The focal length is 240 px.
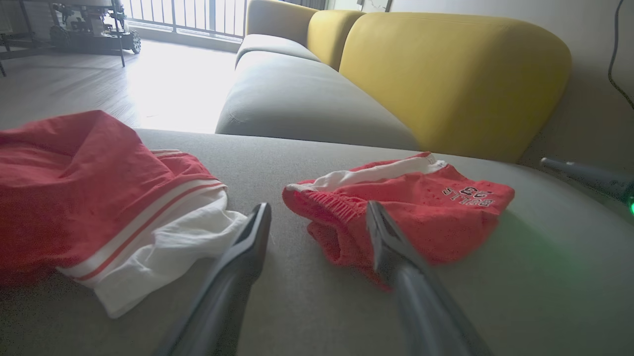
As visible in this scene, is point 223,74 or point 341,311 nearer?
point 341,311

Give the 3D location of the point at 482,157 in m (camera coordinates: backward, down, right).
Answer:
(-0.701, -0.034, 0.489)

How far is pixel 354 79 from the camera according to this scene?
1198 mm

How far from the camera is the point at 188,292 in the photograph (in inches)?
6.92

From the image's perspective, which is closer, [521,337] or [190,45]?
[521,337]

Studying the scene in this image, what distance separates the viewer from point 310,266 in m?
0.214

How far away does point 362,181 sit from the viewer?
11.28 inches

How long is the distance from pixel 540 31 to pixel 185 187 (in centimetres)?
83.0

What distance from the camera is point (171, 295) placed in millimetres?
172

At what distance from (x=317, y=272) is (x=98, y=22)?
9.269 ft

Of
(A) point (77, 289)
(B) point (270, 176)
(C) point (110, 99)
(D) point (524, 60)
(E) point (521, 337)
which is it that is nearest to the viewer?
(A) point (77, 289)

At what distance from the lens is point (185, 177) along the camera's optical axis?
0.236m

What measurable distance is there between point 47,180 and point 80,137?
0.070 metres

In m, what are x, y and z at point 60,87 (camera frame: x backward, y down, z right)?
(-1.316, -0.472, -1.461)

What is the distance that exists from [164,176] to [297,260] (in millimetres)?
153

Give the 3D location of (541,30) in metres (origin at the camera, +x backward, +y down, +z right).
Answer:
(-0.564, -0.343, 0.557)

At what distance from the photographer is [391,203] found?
21.3 cm

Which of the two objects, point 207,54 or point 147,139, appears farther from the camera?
point 207,54

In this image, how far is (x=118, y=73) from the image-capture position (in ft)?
5.446

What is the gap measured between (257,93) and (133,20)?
3.144 meters

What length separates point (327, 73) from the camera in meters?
1.092

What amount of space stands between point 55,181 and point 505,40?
804 mm

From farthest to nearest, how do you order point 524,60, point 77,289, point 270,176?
point 524,60 > point 270,176 > point 77,289
